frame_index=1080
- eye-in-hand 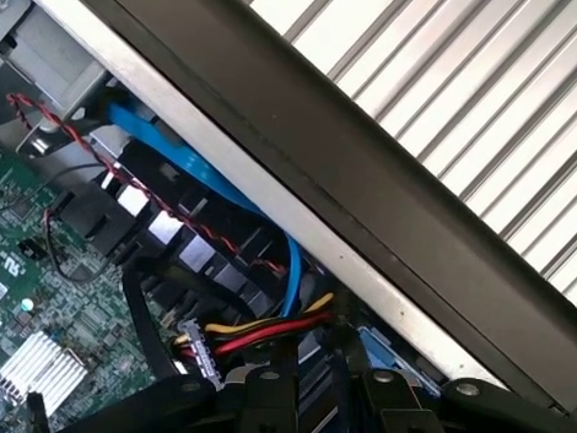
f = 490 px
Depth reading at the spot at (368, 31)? 33.1 centimetres
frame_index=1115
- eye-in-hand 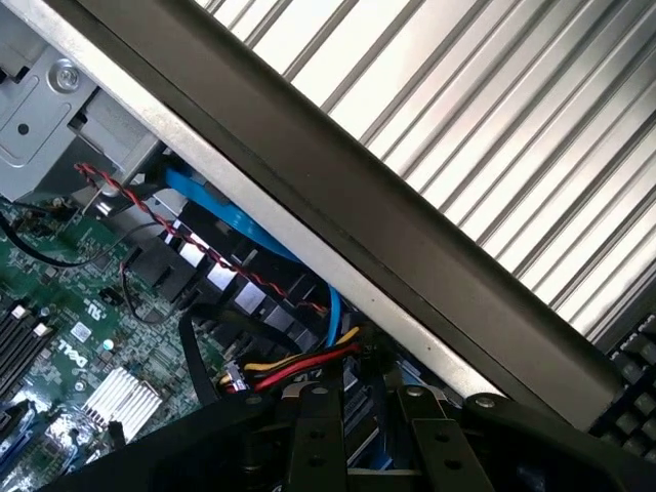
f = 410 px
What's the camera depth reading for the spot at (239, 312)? 23.0 centimetres
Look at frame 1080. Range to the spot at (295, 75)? 16.0 centimetres
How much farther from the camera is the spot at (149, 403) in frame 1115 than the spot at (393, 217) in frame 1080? 14.7 centimetres
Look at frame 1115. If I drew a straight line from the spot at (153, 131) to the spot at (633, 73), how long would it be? 36.6 centimetres
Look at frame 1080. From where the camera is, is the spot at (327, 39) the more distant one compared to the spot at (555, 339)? Yes
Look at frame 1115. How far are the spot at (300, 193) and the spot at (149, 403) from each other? 24.7 centimetres
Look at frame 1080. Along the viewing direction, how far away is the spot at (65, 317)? 32.0 centimetres
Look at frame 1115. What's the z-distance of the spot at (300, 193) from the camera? 14.8 centimetres
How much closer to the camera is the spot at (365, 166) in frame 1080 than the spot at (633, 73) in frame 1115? 15.9 centimetres
